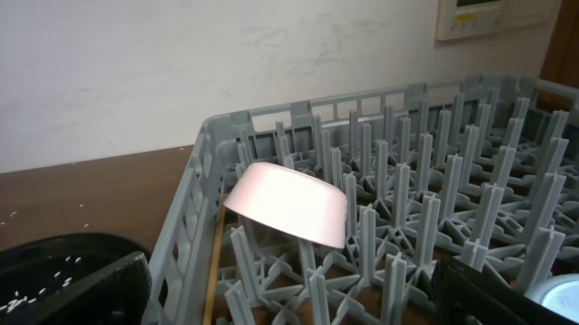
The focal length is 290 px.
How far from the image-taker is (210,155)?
1.345ft

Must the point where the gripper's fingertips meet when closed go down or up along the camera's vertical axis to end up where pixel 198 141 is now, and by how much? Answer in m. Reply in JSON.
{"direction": "up", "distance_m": 0.061}

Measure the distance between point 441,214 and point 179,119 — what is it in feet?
1.663

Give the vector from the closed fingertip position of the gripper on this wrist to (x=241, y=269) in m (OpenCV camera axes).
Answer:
(-0.039, 0.057, 0.153)

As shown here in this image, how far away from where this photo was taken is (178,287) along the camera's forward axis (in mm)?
225

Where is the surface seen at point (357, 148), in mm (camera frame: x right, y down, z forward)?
(109, -20, 452)

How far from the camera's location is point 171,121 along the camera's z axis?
60.8 cm

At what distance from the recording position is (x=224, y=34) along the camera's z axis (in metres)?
0.541

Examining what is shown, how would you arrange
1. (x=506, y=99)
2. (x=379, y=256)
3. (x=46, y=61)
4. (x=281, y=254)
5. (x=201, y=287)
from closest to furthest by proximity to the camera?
(x=201, y=287)
(x=379, y=256)
(x=281, y=254)
(x=506, y=99)
(x=46, y=61)

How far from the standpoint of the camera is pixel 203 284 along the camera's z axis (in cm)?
26.9

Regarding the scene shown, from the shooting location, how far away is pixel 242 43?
55.1cm

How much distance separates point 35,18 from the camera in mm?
507

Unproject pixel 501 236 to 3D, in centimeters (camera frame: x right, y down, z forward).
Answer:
(21.4, 7.5, 29.0)

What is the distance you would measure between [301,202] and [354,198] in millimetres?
80

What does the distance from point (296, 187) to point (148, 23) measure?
0.467m

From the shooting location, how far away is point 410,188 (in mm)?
374

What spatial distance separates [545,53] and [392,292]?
69.0 cm

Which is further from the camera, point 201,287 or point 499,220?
point 499,220

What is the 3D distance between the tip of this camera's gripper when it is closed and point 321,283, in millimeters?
108

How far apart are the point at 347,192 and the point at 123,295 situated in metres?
0.234

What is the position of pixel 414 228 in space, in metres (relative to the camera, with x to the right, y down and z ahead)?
(0.139, 0.073, 0.317)

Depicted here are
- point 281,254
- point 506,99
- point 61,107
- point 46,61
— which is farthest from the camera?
point 61,107

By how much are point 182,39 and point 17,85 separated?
330 millimetres

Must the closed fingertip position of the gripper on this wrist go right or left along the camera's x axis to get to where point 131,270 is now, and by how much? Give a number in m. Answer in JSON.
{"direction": "left", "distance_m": 0.045}

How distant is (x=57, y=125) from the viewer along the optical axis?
594 mm

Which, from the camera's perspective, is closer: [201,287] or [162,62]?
[201,287]

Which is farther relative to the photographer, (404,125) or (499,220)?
(404,125)
